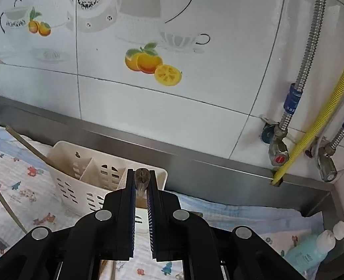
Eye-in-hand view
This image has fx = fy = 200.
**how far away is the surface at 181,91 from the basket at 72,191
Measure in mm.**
Around 250mm

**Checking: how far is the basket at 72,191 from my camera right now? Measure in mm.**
Around 305mm

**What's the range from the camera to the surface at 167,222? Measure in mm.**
Around 83mm

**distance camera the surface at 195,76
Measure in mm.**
Around 318mm

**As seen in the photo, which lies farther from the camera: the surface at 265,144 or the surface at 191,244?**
The surface at 265,144

